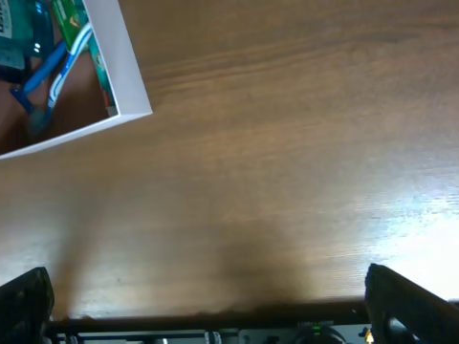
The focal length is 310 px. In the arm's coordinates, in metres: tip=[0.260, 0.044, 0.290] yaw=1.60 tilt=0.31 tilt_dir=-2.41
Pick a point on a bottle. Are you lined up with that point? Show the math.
Bottle: at (9, 24)
Going straight down, the gripper lands at: (251, 154)
Gap right in the picture ≈ -0.261 m
Gap up in the picture ≈ 0.143 m
Picture right, in the arm's axes = (cos(yaw), sin(yaw)) = (cos(1.60), sin(1.60)) = (-0.029, 1.000)
Picture up, in the arm's axes = (-sin(yaw), cos(yaw)) = (-1.000, -0.029)
Move = gap right · picture right + gap up · picture up = -0.261 · (-0.029, 1.000) + 0.143 · (-1.000, -0.029) = (-0.135, -0.265) m
Goal = tip + move = (0.260, 0.044) + (-0.135, -0.265) = (0.125, -0.221) m
Length of the move = √((-0.135)² + (-0.265)²) = 0.297 m
Lined up (within 0.02 m)? 0.297 ≥ 0.02, so no
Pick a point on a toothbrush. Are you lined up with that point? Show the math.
Toothbrush: at (41, 116)
Going straight down, the gripper lands at: (251, 154)
Gap right in the picture ≈ -0.290 m
Gap up in the picture ≈ 0.043 m
Picture right, in the arm's axes = (cos(yaw), sin(yaw)) = (cos(1.60), sin(1.60)) = (-0.029, 1.000)
Picture up, in the arm's axes = (-sin(yaw), cos(yaw)) = (-1.000, -0.029)
Move = gap right · picture right + gap up · picture up = -0.290 · (-0.029, 1.000) + 0.043 · (-1.000, -0.029) = (-0.035, -0.291) m
Goal = tip + move = (0.260, 0.044) + (-0.035, -0.291) = (0.225, -0.247) m
Length of the move = √((-0.035)² + (-0.291)²) = 0.293 m
Lined up (within 0.02 m)? 0.293 ≥ 0.02, so no
